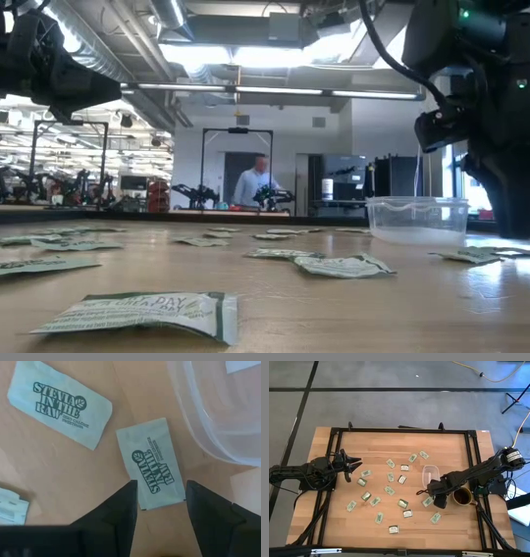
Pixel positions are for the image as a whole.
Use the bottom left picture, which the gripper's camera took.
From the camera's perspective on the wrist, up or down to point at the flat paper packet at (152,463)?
Up.
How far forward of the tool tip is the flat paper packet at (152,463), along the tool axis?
About 0.014 m.
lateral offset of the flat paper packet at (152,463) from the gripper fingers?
0.007 m left.
